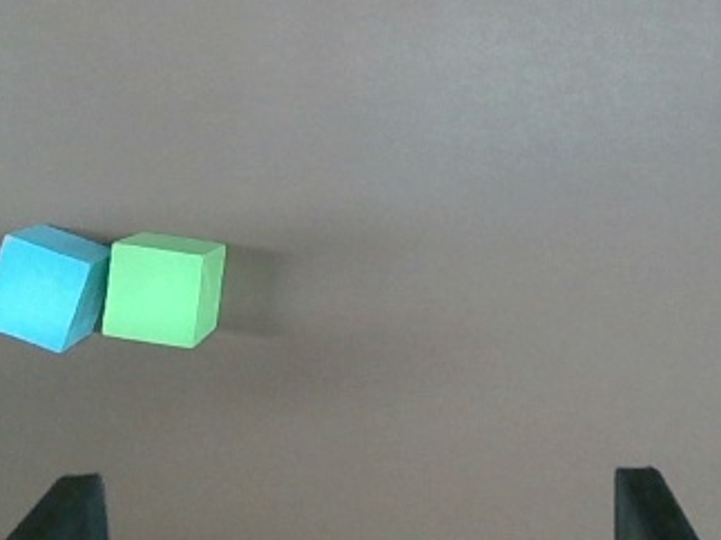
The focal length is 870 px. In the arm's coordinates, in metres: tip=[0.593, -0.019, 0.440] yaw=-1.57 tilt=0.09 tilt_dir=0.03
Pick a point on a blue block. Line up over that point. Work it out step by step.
Blue block: pixel (43, 286)
Going straight down, the gripper lands at: (401, 236)
Gap right in the image ≈ -0.225 m
Gap up in the image ≈ -0.023 m
Image right, in the arm's axes = (cos(yaw), sin(yaw)) = (cos(-1.57), sin(-1.57)) = (0.001, -1.000)
Image up, in the arm's axes = (-sin(yaw), cos(yaw)) = (1.000, 0.001)
Move = gap right × image right + gap up × image up = -0.225 × (0.001, -1.000) + (-0.023) × (1.000, 0.001) = (-0.023, 0.225) m
Goal = tip + move = (0.593, -0.019) + (-0.023, 0.225) = (0.570, 0.206) m
Distance to move = √((-0.023)² + 0.225²) = 0.226 m
Lined up already (within 0.02 m)? 0.226 ≥ 0.02, so no
